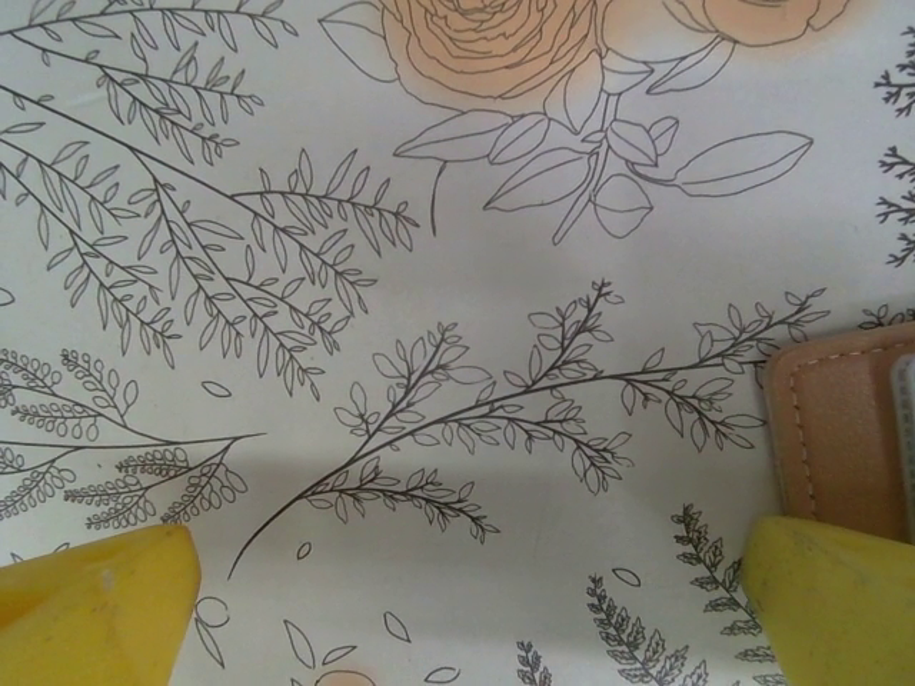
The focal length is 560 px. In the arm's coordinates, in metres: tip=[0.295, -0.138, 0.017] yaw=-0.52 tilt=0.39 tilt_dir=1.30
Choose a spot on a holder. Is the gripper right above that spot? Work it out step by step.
Holder: pixel (844, 430)
Where the gripper would land: (475, 536)
Error right in the image ≈ 0.058 m
Error up in the image ≈ 0.021 m
Image right, in the arm's axes = (cos(yaw), sin(yaw)) = (cos(-0.52), sin(-0.52)) = (0.868, -0.497)
Image up, in the arm's axes = (-sin(yaw), cos(yaw)) = (0.497, 0.868)
Move = error right × image right + error up × image up = 0.058 × (0.868, -0.497) + 0.021 × (0.497, 0.868) = (0.061, -0.011) m
New position = tip + move = (0.295, -0.138) + (0.061, -0.011) = (0.356, -0.149) m
Distance to move = √(0.061² + (-0.011)²) = 0.062 m
Lined up (within 0.02 m)? 0.062 ≥ 0.02, so no
